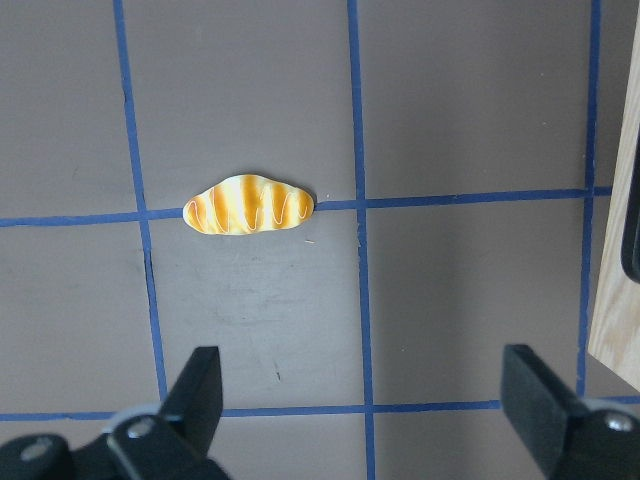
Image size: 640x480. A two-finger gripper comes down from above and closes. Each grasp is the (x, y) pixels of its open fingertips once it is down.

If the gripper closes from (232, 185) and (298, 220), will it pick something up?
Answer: No

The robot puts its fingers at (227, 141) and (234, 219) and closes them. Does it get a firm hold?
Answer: No

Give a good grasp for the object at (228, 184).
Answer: [[249, 164], [252, 241]]

